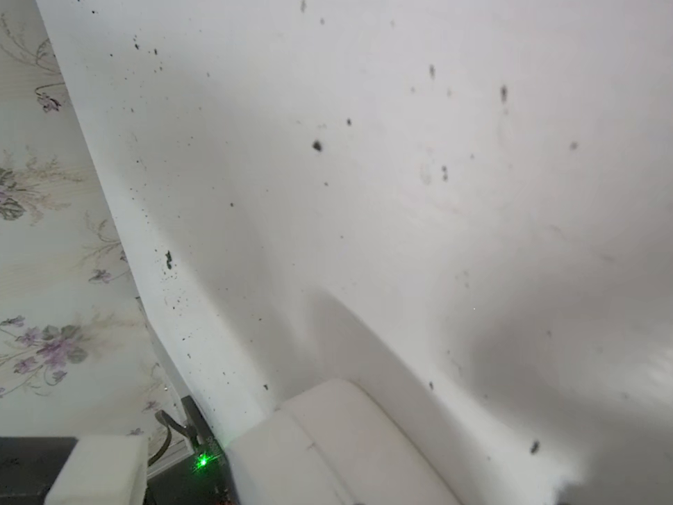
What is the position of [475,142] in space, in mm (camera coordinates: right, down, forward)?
(23, -17, 75)

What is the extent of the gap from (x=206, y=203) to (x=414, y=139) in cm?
17.1

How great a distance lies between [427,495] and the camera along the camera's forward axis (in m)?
0.119

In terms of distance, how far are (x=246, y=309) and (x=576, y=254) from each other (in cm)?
19.8

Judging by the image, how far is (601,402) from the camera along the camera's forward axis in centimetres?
7.0

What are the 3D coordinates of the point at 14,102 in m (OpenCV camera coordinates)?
(-0.347, -0.156, 0.635)

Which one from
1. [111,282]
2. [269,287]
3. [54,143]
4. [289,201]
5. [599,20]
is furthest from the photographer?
[111,282]

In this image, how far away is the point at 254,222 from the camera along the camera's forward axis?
0.617 ft

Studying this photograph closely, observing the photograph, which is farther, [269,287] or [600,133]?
[269,287]

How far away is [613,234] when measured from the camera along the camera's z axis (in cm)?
5.8

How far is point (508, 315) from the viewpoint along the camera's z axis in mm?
82

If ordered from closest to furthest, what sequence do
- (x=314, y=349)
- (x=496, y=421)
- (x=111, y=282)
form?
(x=496, y=421)
(x=314, y=349)
(x=111, y=282)

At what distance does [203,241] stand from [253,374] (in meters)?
0.074

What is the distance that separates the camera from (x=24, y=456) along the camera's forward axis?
16.6cm

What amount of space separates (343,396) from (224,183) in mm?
100

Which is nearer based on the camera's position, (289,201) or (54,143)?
(289,201)

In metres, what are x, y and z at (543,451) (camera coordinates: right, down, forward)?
(0.041, 0.037, 0.086)

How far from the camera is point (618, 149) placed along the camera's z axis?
54 mm

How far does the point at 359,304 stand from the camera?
0.135m

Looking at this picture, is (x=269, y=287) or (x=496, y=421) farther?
(x=269, y=287)

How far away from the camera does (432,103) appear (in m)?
0.081

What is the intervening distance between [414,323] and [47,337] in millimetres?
755
